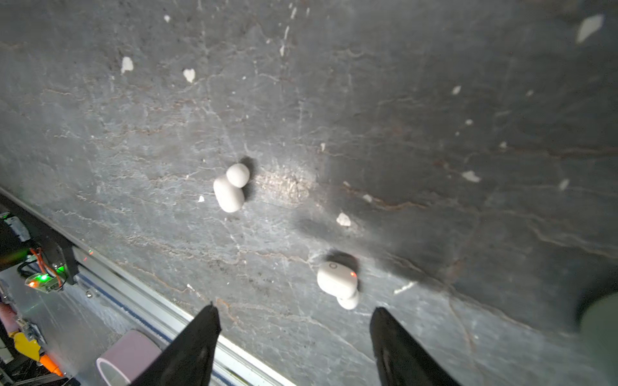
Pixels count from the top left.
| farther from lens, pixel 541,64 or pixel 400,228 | pixel 400,228 |
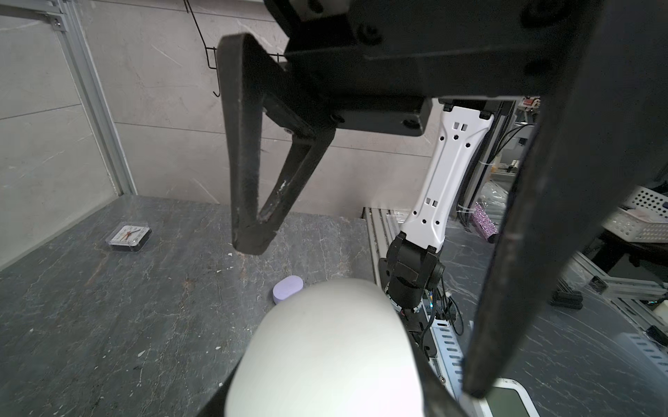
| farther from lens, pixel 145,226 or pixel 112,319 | pixel 145,226 |
